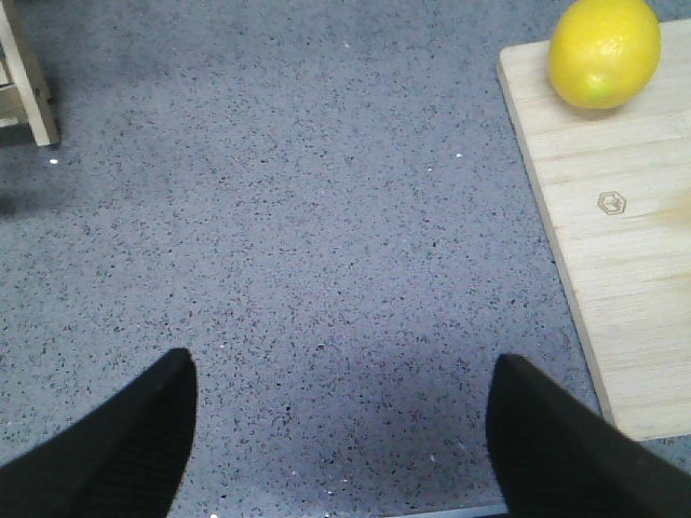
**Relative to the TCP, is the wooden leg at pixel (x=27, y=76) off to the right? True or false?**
False

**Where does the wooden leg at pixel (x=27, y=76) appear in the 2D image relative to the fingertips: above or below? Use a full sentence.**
In the 2D image, the wooden leg at pixel (x=27, y=76) is above the fingertips.

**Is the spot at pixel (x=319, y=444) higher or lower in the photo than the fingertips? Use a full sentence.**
The spot at pixel (x=319, y=444) is lower in the photo.

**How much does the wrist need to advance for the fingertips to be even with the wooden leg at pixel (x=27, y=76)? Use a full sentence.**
Only counting the approach direction, the wooden leg at pixel (x=27, y=76) is forward of the fingertip plane by 312 mm.

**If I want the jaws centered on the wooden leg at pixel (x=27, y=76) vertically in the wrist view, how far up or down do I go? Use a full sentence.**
Aligning the fingers with the wooden leg at pixel (x=27, y=76), as seen in the wrist camera, takes a vertical move of 45 mm up.

